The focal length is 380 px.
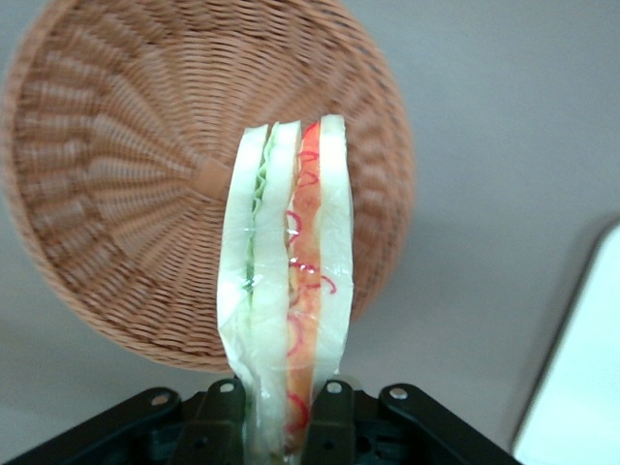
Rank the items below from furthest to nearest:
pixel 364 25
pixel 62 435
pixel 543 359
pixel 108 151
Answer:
1. pixel 543 359
2. pixel 108 151
3. pixel 364 25
4. pixel 62 435

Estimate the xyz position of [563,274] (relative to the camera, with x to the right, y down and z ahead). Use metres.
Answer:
(0.212, 0.031, 0.315)

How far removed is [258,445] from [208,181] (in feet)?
0.741

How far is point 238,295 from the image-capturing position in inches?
5.19

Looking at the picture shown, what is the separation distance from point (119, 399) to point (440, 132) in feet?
1.286

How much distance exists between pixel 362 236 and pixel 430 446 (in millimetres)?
195

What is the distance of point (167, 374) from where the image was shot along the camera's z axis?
0.365m

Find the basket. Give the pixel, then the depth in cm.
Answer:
(125,173), 30.3 cm

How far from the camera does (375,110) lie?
23.9 centimetres

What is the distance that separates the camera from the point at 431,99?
0.287 meters

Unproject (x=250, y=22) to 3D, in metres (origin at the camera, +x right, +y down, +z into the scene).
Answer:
(-0.043, -0.149, 0.259)

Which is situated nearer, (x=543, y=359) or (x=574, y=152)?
(x=574, y=152)

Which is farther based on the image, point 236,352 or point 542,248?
point 542,248

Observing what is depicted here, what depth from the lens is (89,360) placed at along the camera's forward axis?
0.366 m

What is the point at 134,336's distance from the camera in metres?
0.296

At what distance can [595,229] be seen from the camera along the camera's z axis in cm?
30.4

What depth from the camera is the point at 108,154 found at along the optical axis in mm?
300

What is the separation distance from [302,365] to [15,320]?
37.1 cm
